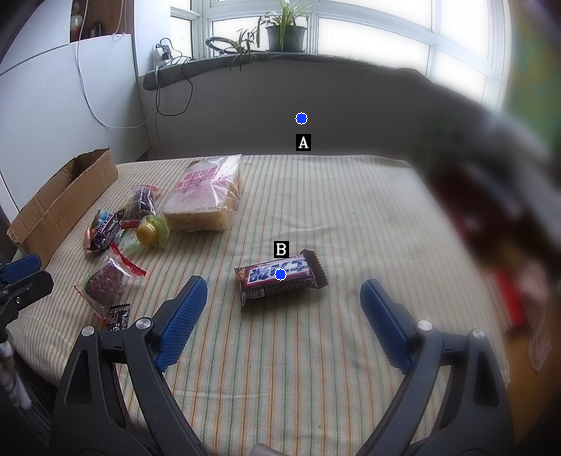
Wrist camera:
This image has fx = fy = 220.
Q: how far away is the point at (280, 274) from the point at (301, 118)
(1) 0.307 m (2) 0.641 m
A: (2)
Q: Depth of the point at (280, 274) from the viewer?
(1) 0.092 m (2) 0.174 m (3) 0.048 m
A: (2)
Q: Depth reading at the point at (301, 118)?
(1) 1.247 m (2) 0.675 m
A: (2)
